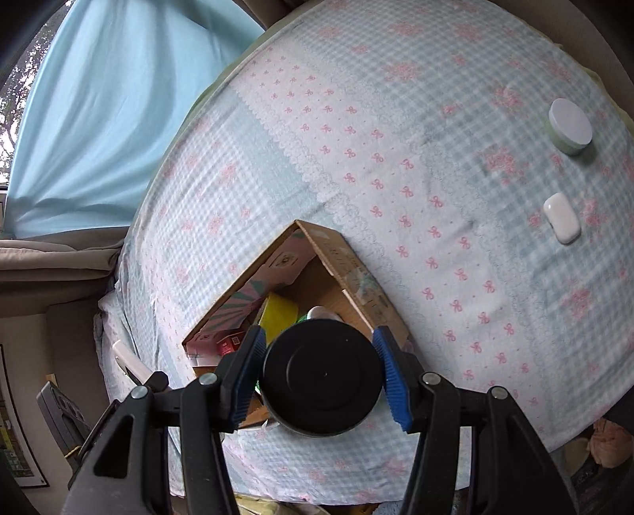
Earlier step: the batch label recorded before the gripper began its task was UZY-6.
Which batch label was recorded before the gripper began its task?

The recorded batch label was UZY-6.

Please estimate how far the black round jar @ column 321, row 380 lies from pixel column 380, row 411. No need to be exact.

254 mm

Given pixel column 303, row 218 and the black round jar @ column 321, row 380, return the one farther from the camera.

pixel column 303, row 218

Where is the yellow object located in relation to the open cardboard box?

The yellow object is inside the open cardboard box.

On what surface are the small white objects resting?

A patterned cloth bed covering

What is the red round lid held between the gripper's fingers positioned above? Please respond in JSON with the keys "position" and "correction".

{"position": "above the open cardboard box", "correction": "the round lid is black, not red"}

Distance of the checked bedsheet @ column 396, row 118 from camera < 400 mm? (Y/N)

Y

